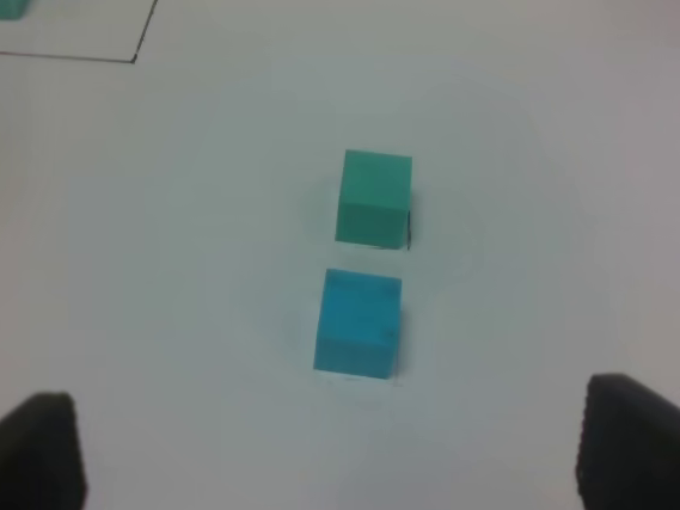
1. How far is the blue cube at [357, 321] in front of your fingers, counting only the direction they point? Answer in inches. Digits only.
8.7
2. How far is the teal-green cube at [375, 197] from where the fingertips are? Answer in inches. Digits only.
11.3
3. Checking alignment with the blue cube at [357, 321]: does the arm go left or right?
right
